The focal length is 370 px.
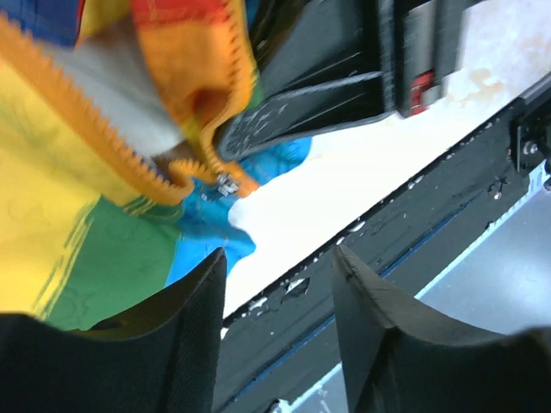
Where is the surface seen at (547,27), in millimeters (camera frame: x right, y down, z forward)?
(238, -157, 316)

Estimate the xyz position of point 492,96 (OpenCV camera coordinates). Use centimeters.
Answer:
(18.6, -9.4, 31.3)

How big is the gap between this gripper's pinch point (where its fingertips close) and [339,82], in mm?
74

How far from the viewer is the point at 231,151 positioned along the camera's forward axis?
171 mm

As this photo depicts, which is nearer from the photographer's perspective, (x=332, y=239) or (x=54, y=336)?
(x=54, y=336)

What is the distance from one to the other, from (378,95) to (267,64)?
0.166 feet

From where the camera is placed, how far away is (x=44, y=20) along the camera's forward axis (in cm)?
13.4

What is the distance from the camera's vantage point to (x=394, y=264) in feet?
1.04

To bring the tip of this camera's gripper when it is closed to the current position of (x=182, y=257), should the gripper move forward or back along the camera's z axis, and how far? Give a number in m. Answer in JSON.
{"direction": "forward", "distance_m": 0.057}

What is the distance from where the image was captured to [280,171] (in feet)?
0.63

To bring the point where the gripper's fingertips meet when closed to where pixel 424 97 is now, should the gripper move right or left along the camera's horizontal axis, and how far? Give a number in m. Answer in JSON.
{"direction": "right", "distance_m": 0.059}

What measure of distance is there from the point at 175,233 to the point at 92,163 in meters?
0.09

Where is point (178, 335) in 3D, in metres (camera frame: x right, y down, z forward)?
(-0.017, 0.022, 0.065)

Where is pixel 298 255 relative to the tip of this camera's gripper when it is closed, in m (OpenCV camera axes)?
(0.014, 0.015, 0.112)

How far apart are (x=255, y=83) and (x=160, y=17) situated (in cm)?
4.3

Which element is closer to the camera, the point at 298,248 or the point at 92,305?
the point at 92,305

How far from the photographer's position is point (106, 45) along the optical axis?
15.5cm

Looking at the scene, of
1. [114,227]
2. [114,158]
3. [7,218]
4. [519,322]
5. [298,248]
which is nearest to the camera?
[114,158]

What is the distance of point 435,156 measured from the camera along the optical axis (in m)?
0.30

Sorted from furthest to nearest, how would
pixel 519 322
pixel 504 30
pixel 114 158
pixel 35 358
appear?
pixel 519 322, pixel 504 30, pixel 114 158, pixel 35 358

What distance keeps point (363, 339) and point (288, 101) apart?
0.11 meters

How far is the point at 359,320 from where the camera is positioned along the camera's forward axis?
8.2 centimetres

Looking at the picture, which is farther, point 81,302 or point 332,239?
point 332,239

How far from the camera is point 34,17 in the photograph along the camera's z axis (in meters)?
0.13

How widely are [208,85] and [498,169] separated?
323mm

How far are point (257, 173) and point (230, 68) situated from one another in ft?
0.23

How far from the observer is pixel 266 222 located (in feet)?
0.78
